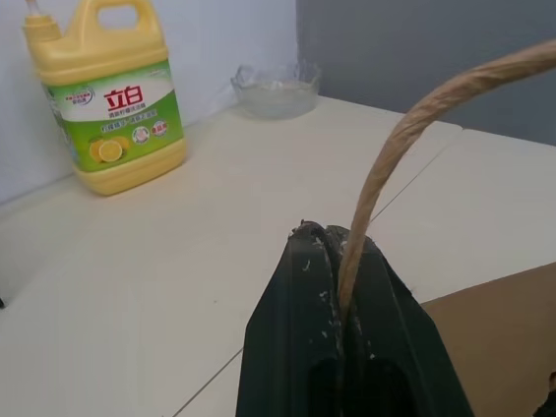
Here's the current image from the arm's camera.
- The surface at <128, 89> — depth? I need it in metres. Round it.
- 0.47 metres
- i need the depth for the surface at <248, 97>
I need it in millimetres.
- 678 millimetres
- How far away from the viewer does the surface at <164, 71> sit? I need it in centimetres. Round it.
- 49 centimetres
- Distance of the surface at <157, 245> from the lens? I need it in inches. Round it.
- 17 inches
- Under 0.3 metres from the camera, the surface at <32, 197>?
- no
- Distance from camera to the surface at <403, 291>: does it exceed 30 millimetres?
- yes
